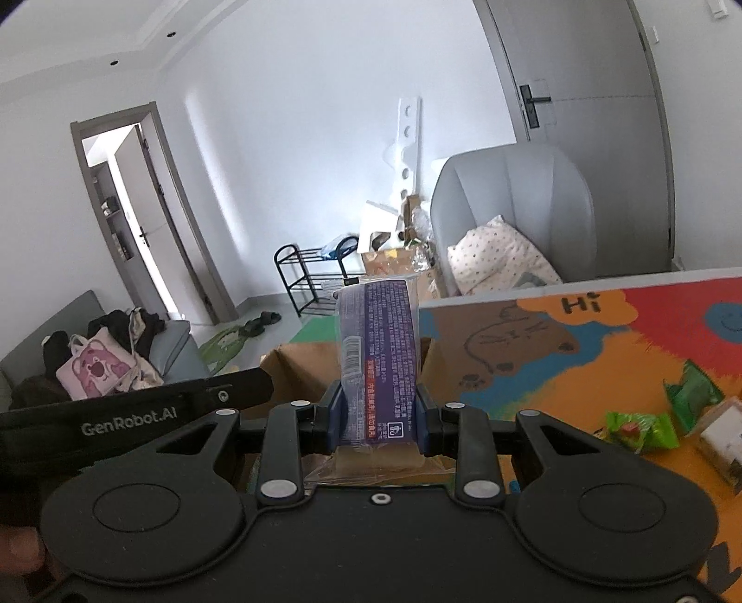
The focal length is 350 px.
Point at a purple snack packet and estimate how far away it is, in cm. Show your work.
Position in the image: (378, 357)
Edge pixels: (340, 363), (418, 360)
Size in pixels = √((418 - 340)² + (363 - 360)²) = 78 px
Actual size ≈ 3.2 cm
Depth = focal length · actual size / size in pixels = 350 · 3.2 / 78 = 14.4 cm
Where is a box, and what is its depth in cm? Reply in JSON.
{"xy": [297, 371], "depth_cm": 31.5}
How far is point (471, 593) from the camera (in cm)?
3.3
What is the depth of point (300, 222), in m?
2.33
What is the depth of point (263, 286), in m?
2.80
